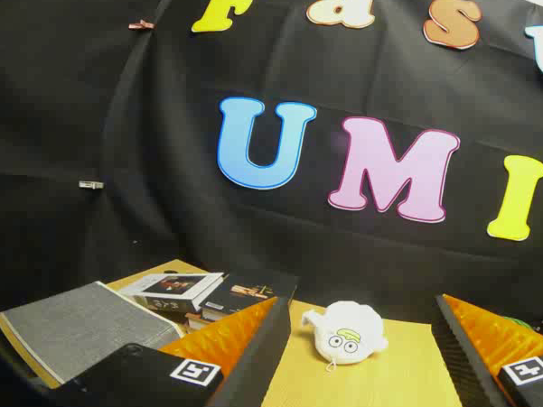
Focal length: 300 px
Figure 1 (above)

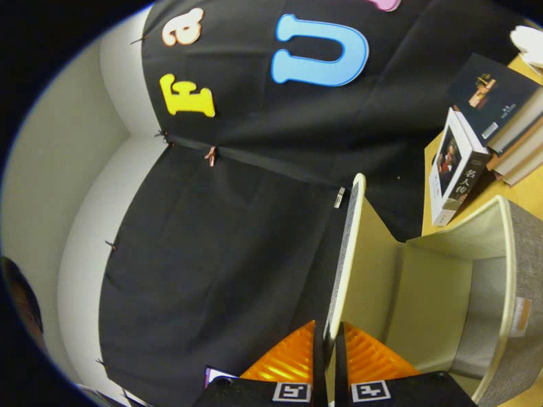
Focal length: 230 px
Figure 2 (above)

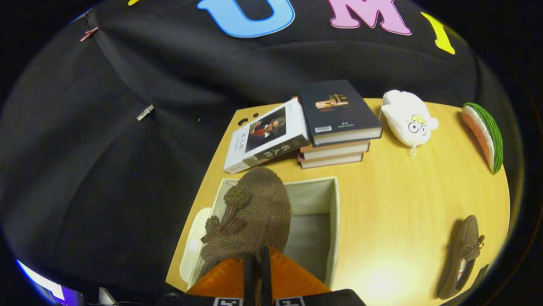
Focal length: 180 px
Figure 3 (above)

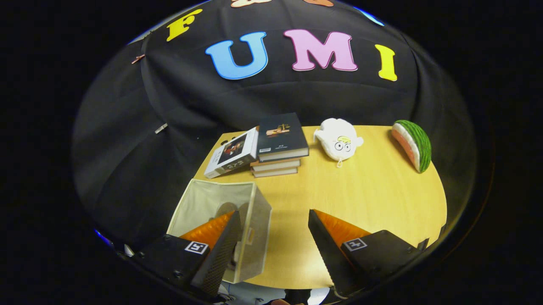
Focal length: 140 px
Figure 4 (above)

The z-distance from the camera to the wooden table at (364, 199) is 35.9 centimeters.
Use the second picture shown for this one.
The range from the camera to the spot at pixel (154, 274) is 93.3 centimeters.
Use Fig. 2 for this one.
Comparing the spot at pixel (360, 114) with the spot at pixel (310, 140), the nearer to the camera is the spot at pixel (360, 114).
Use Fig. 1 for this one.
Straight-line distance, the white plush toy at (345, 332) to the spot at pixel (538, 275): 75.1 centimeters.
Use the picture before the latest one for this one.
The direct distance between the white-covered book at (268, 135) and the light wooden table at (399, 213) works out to 39.8 centimeters.
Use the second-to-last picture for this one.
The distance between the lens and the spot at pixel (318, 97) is 50.7 centimeters.
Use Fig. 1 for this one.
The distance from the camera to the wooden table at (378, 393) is 42.6 centimeters.
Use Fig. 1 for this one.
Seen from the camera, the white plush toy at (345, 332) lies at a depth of 53.7 centimeters.
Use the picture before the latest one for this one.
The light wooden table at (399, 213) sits 31.9 centimeters from the camera.
